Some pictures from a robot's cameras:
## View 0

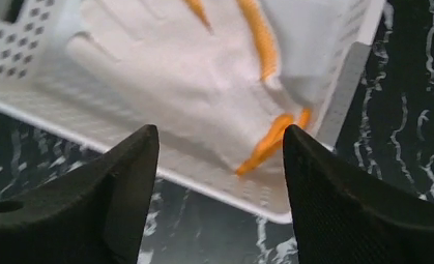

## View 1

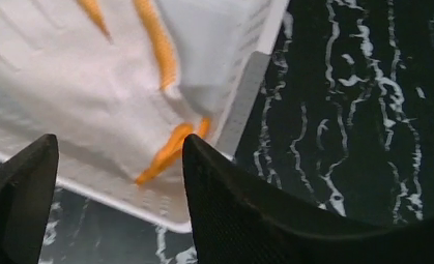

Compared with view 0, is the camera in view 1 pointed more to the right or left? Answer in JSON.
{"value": "right"}
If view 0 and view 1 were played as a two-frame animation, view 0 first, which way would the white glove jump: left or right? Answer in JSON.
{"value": "left"}
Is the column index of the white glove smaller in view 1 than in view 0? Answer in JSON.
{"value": "yes"}
